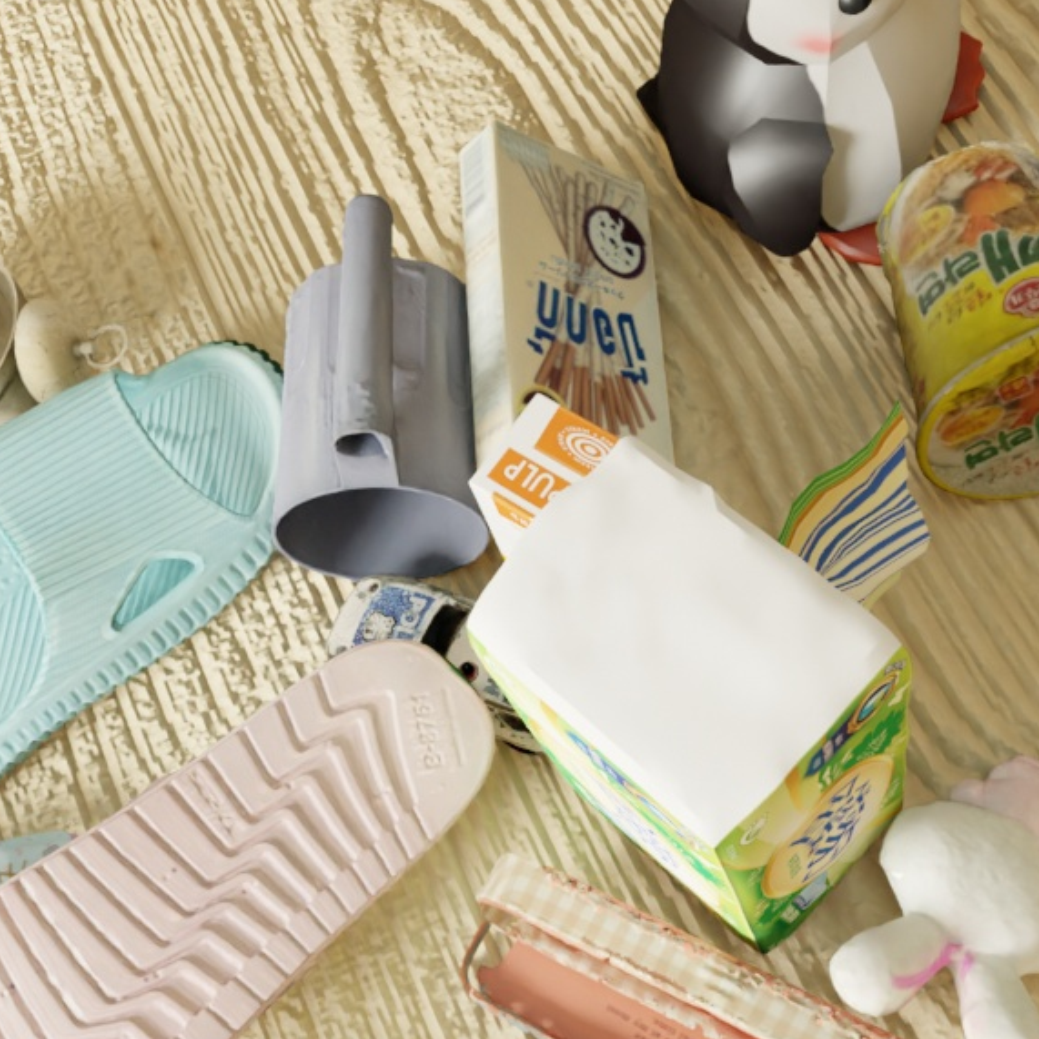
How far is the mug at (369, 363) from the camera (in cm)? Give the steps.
Opposite edges: (381, 197), (381, 576)
Physical span ≈ 14.6 cm
Apparent span = 576 − 197 = 379 px
Focal length ≈ 1670 px
Depth = focal length × physical span / apparent span = 1670 × 14.6 / 379 = 64.3 cm
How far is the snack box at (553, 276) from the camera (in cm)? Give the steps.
Opposite edges: (472, 139), (490, 460)
Physical span ≈ 12.7 cm
Apparent span = √((490 − 472)² + (460 − 139)²) = 322 px
Depth = focal length × physical span / apparent span = 1670 × 12.7 / 322 = 65.9 cm
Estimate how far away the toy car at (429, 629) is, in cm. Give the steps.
Opposite edges: (326, 639), (541, 750)
Physical span ≈ 9.3 cm
Apparent span = √((541 − 326)² + (750 − 639)²) = 242 px
Depth = focal length × physical span / apparent span = 1670 × 9.3 / 242 = 64.2 cm
